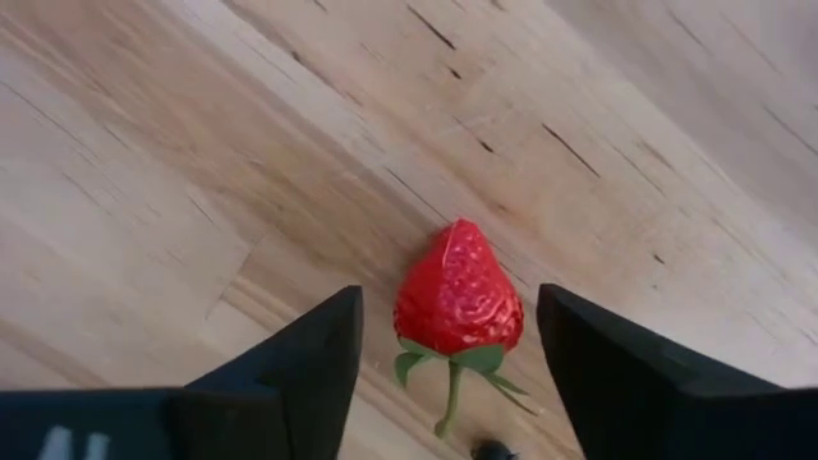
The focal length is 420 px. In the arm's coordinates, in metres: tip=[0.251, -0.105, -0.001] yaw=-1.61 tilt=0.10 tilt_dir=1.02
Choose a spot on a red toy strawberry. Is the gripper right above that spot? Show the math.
Red toy strawberry: pixel (458, 308)
Where the gripper would land: (456, 301)
Gap right in the picture ≈ 0.000 m
Gap up in the picture ≈ 0.006 m
Picture right, in the arm's axes = (cos(yaw), sin(yaw)) = (cos(-1.61), sin(-1.61)) = (-0.039, -0.999)
Picture up, in the arm's axes = (-sin(yaw), cos(yaw)) = (0.999, -0.039)
Move = gap right × picture right + gap up × picture up = 0.000 × (-0.039, -0.999) + 0.006 × (0.999, -0.039) = (0.006, 0.000) m
Goal = tip + move = (0.251, -0.105) + (0.006, 0.000) = (0.257, -0.105) m
Length of the move = √(0.006² + 0.000²) = 0.006 m
Lined up (within 0.02 m)? 0.006 < 0.02, so yes
